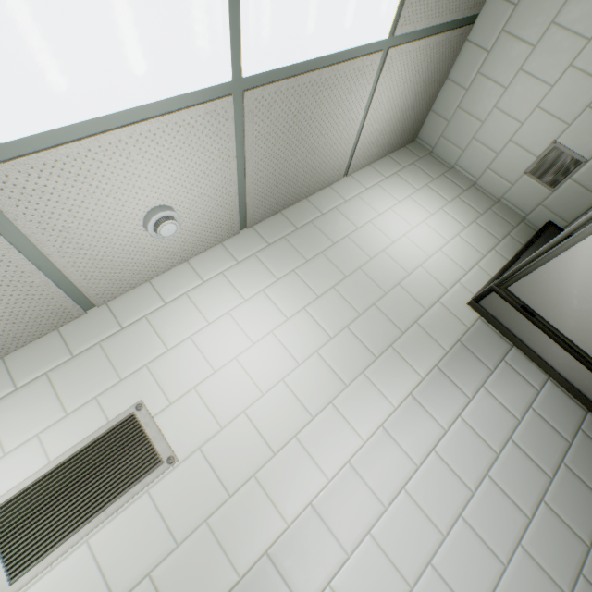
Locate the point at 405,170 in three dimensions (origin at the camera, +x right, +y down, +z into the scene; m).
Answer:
(0.95, -1.09, 2.58)

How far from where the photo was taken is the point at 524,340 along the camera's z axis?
173cm

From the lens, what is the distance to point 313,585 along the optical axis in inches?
46.8

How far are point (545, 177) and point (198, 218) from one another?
8.29 ft

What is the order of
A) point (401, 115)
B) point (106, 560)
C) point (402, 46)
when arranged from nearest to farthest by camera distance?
point (106, 560)
point (402, 46)
point (401, 115)

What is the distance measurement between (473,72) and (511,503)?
2.82m

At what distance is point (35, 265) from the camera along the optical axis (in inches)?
48.4

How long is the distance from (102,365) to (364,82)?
2.14 m

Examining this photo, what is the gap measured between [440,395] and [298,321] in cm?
89

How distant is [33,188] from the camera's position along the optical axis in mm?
1014

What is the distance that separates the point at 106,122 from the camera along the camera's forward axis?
103cm

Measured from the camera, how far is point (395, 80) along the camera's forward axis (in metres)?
1.93

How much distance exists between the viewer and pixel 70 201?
112 cm

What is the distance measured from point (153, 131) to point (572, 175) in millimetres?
2708

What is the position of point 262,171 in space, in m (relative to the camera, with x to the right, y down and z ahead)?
(-0.20, -0.72, 1.71)

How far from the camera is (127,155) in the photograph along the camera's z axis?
1.14 meters

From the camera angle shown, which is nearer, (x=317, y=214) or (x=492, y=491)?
(x=492, y=491)

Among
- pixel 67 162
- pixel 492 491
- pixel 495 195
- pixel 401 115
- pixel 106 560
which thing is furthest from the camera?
pixel 495 195

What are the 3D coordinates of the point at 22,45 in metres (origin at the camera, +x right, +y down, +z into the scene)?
(-0.71, -0.65, 0.77)

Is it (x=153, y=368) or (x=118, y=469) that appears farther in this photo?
(x=153, y=368)

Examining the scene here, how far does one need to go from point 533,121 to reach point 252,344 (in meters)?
2.51

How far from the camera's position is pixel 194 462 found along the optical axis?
52.7 inches
